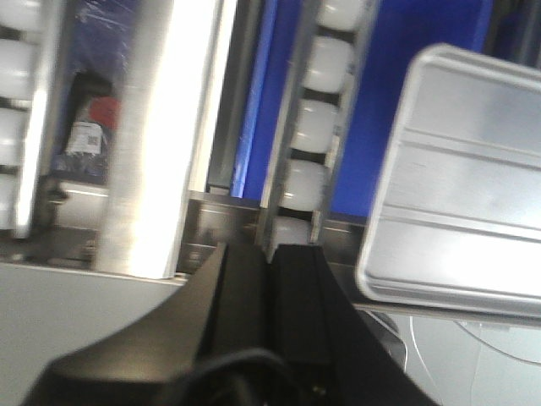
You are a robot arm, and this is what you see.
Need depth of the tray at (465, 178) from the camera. 24.6 cm
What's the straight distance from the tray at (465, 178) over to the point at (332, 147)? 7.9 cm
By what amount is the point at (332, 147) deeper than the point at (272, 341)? 17.1 cm
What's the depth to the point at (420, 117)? 23.6 cm
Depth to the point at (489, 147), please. 24.4 cm
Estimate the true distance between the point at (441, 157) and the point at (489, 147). 2.9 cm
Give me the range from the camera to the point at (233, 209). 27.4 cm
